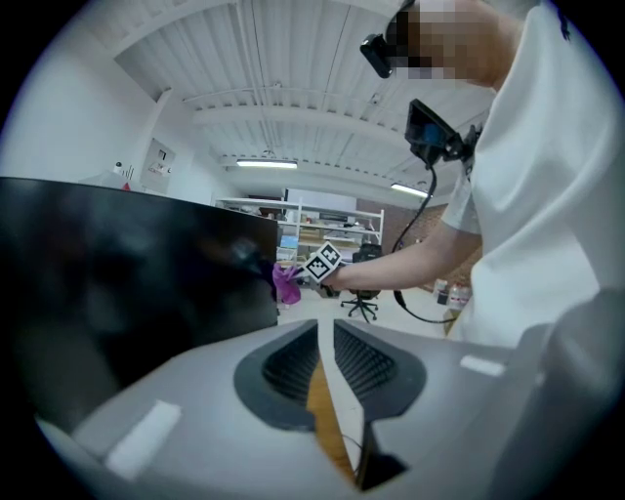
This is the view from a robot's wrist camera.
(1) From where this photo was taken, how far away is the spot at pixel (289, 130)?
Solution: 1.90 metres
(2) Any idea how far the spot at pixel (243, 147) is from the spot at pixel (289, 130)?
Solution: 1.12 metres
(3) Compute the depth of the spot at pixel (243, 147) in camera coordinates.
Solution: 2.37 metres
